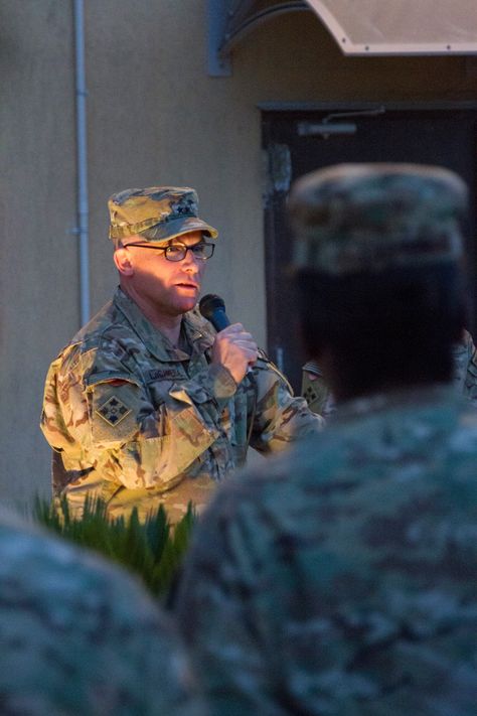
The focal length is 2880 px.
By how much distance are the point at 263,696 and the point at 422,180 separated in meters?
0.69

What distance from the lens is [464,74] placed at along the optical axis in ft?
48.8

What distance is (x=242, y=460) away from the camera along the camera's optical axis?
8953mm

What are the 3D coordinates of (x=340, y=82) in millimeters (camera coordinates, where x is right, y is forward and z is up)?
(515, 14508, 1391)

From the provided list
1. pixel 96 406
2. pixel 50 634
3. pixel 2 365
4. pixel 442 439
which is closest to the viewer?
pixel 50 634

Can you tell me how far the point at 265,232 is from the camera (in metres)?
14.6

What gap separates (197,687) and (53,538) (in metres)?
0.24

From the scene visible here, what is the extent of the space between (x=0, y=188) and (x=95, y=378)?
565 cm

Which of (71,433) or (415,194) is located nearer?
(415,194)

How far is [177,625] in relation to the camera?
3.35m

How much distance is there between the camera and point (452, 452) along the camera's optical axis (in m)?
3.38

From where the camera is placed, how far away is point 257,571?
3275mm

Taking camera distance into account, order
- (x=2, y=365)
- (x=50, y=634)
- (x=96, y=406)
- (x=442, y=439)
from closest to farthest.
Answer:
(x=50, y=634) < (x=442, y=439) < (x=96, y=406) < (x=2, y=365)

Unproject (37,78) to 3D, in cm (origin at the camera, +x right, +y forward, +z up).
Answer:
(-96, 1380, 134)

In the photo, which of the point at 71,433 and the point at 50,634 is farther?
the point at 71,433

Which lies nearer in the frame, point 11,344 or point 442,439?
point 442,439

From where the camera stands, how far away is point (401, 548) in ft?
10.8

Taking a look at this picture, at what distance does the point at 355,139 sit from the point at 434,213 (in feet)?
37.5

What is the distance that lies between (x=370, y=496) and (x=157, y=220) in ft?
18.7

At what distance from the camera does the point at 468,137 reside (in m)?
15.2

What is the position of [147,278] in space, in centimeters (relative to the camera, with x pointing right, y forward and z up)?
(-28, 894, 25)

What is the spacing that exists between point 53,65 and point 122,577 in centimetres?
1099

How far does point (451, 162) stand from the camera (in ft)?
49.9
